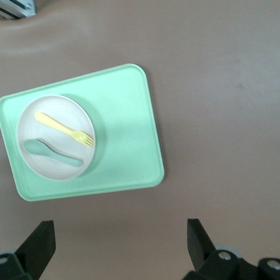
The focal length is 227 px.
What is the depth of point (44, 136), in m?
0.534
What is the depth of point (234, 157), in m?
0.458
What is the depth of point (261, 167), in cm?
44.9
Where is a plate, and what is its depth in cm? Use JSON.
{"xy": [44, 166], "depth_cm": 53.7}
